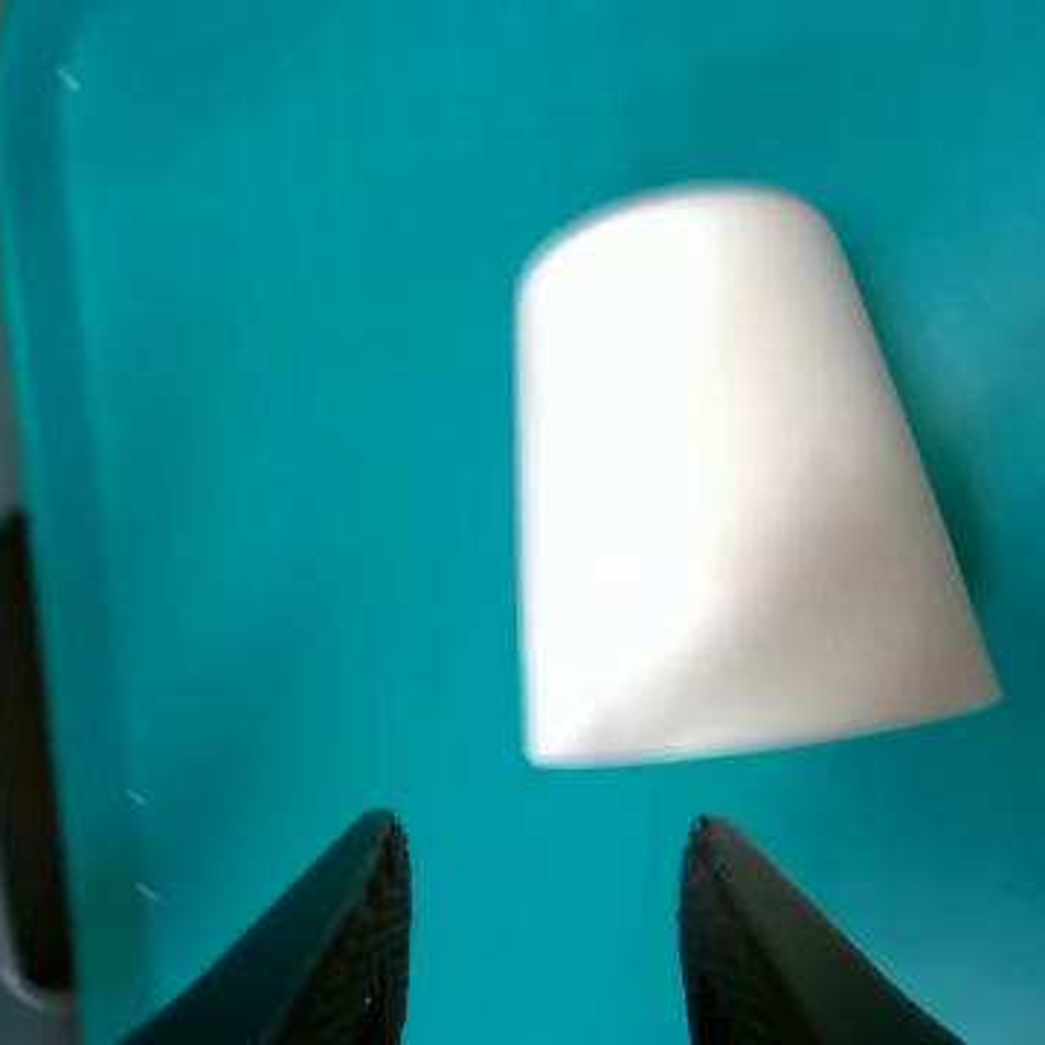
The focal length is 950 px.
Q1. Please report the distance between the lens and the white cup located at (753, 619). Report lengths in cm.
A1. Estimated at 14 centimeters.

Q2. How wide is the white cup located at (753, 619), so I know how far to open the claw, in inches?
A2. Close to 3 inches.

